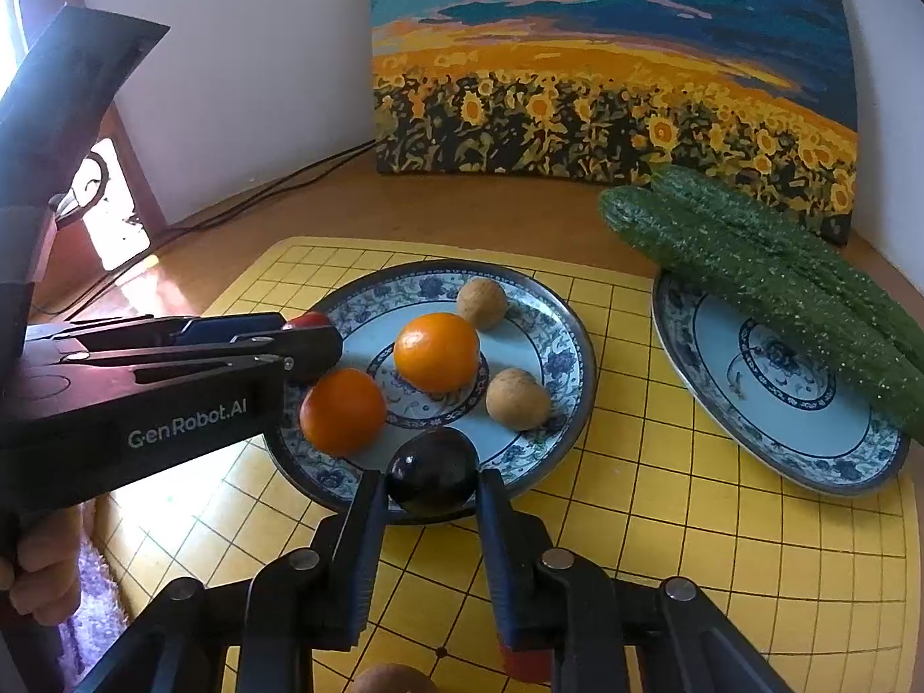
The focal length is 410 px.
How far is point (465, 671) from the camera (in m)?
0.106
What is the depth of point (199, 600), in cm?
6.3
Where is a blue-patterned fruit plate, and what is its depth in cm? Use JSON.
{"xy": [541, 339], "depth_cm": 18.6}
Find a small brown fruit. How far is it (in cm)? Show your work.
Location: (516, 399)
Edges: (493, 378), (539, 424)
Size in pixels = √((539 − 493)² + (424 − 378)²) = 65 px
Real size ≈ 2.4 cm
Depth = focal length × real size ÷ size in pixels = 410 × 2.4 ÷ 65 = 15.1 cm
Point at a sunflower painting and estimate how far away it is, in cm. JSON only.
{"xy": [601, 56], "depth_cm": 25.0}
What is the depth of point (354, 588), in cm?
7.3
